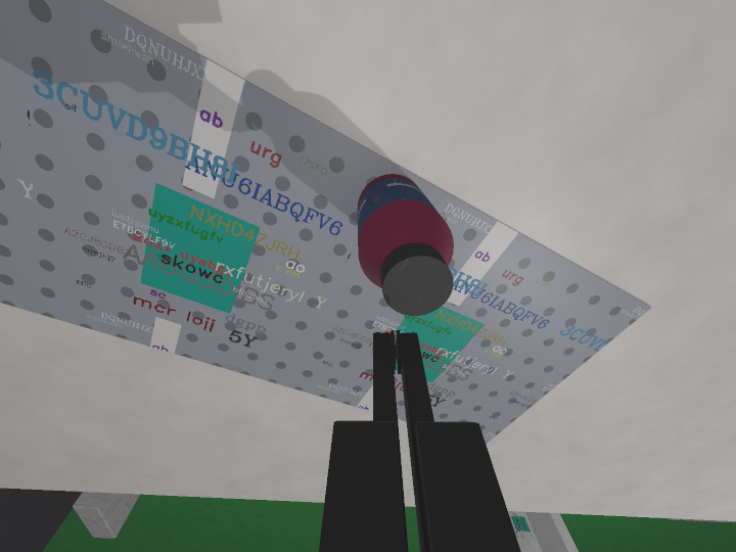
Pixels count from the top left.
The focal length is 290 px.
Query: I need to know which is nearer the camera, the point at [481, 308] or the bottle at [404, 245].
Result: bottle at [404, 245]
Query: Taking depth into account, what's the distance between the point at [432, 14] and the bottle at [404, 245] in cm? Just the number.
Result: 14.2
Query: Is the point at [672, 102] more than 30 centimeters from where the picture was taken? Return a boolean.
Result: False
